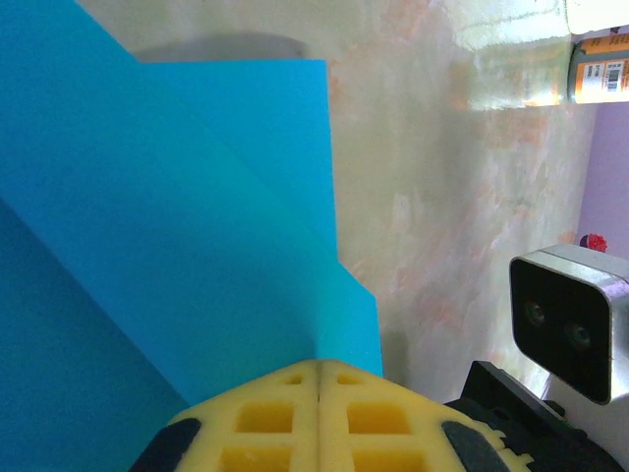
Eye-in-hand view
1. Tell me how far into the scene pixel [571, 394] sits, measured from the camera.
It's about 15.3 centimeters away.
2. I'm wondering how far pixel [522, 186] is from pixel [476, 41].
About 13.4 centimeters.
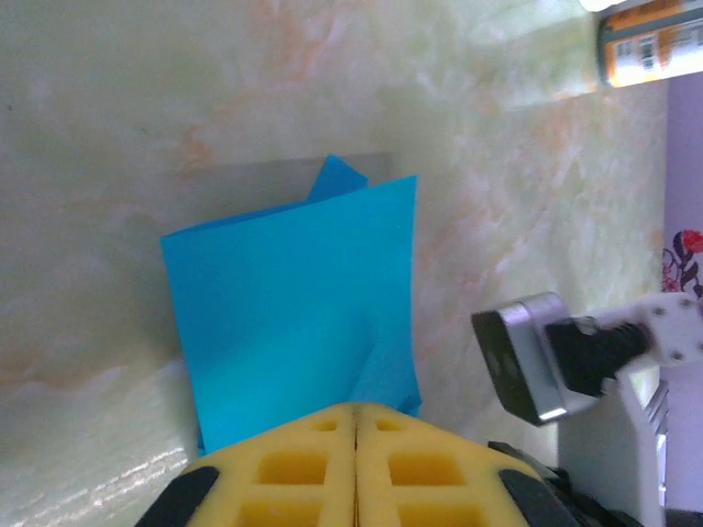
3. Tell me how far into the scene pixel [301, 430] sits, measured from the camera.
It's about 7.7 centimeters away.
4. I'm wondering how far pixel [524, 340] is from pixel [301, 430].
About 9.3 centimeters.
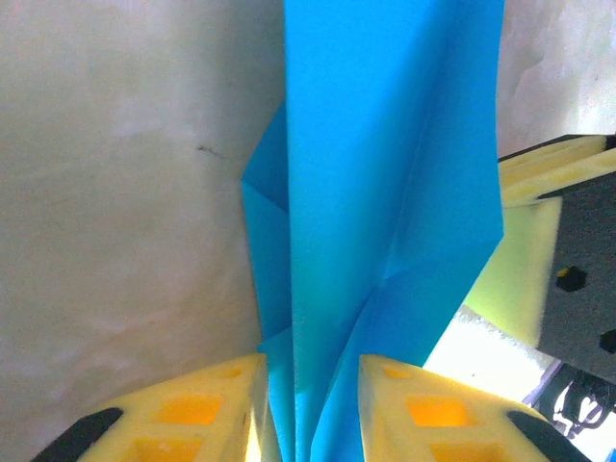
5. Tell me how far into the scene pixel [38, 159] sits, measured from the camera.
It's about 6.1 centimeters away.
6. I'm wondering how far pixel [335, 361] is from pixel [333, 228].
About 3.7 centimeters.
